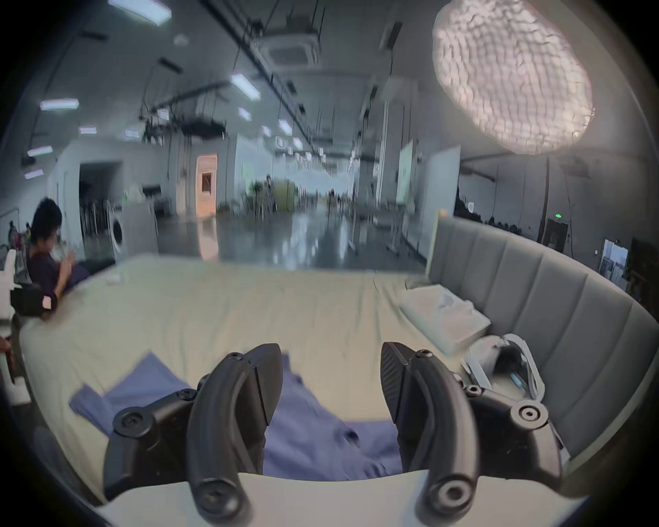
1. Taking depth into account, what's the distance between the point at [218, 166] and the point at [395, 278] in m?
7.32
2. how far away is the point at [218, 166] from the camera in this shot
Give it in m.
5.71
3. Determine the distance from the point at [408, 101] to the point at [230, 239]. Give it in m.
6.39
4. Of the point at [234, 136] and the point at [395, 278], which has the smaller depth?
point at [395, 278]
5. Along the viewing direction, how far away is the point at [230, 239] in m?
3.55
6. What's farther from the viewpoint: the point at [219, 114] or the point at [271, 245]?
point at [219, 114]
